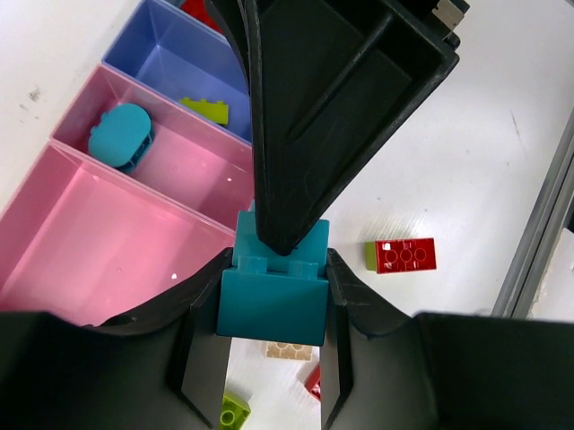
From the lens, the surface at (443, 244) is about 42.1 cm away.
Relative to the camera, the surface at (556, 88) sits at a depth of 49.2 cm.
The surface at (160, 168) and the surface at (131, 84) sit about 8.7 cm from each other.
The surface at (337, 415) has a depth from the camera of 8.1 cm.
The actual distance between the surface at (337, 415) and the surface at (466, 80) is close to 49.1 cm.
Measured in 3D, the distance from the surface at (14, 328) to the surface at (556, 88) is 64.2 cm.
